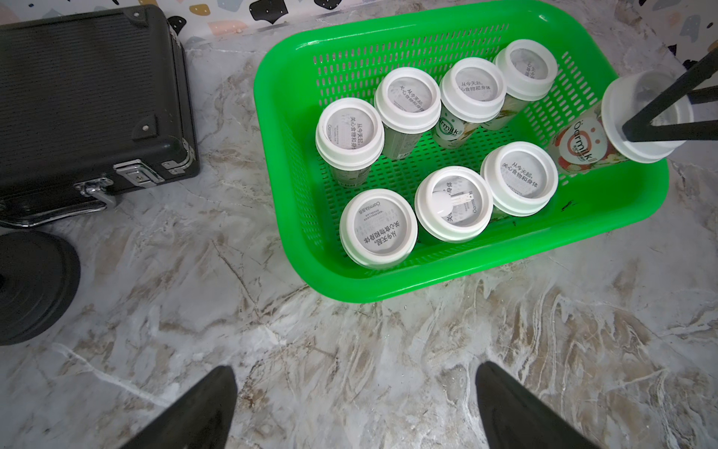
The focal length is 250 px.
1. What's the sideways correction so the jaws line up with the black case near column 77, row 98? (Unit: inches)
11.8 left
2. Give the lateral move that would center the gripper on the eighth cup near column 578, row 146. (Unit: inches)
8.5 right
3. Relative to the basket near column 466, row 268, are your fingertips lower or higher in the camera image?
lower
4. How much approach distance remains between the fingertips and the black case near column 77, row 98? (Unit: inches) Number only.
9.5
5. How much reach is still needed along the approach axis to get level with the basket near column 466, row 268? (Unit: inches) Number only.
4.2
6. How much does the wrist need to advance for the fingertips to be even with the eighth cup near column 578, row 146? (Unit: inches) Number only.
7.4
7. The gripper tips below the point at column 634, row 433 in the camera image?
no
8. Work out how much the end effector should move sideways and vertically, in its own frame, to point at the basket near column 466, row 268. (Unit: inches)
3.5 right, then 1.1 down
